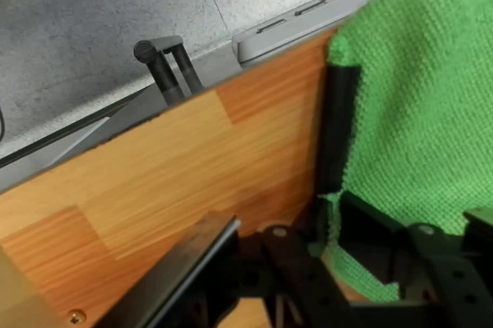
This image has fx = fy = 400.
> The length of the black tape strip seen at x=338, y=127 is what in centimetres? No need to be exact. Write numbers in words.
Five centimetres.
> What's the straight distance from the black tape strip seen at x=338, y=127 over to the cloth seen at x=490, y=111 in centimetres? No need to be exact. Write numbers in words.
Six centimetres.
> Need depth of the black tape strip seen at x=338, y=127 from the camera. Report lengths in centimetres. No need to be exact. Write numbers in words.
Sixteen centimetres.
